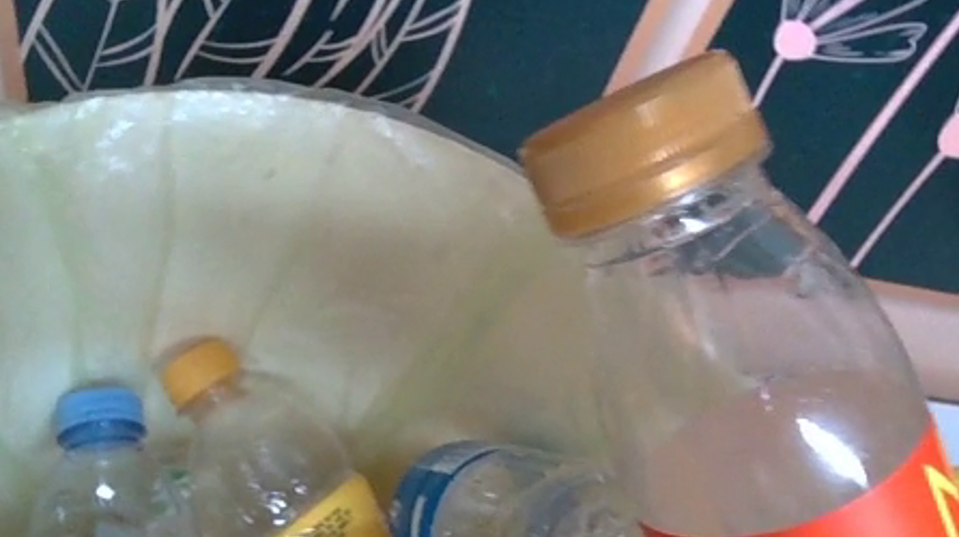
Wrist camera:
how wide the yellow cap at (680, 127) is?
Around 1.9 cm across.

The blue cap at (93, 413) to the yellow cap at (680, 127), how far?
27.6 cm or so.

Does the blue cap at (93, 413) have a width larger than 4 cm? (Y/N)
N

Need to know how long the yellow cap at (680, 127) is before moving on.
That's around 3.9 cm.

